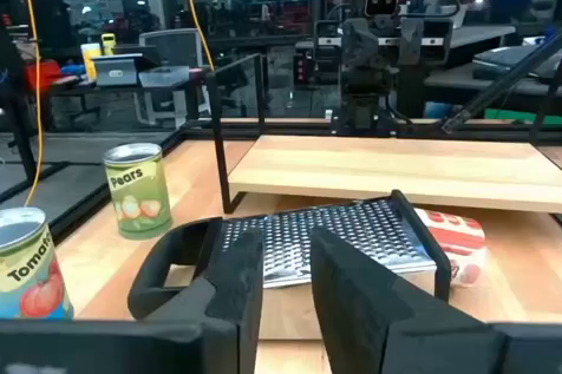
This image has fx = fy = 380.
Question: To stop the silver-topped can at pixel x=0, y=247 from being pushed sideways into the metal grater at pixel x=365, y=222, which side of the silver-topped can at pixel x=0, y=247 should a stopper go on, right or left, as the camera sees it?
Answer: right

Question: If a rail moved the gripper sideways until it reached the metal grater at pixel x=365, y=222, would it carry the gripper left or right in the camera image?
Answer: right

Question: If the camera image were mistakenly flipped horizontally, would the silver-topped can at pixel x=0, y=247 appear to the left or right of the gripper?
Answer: right

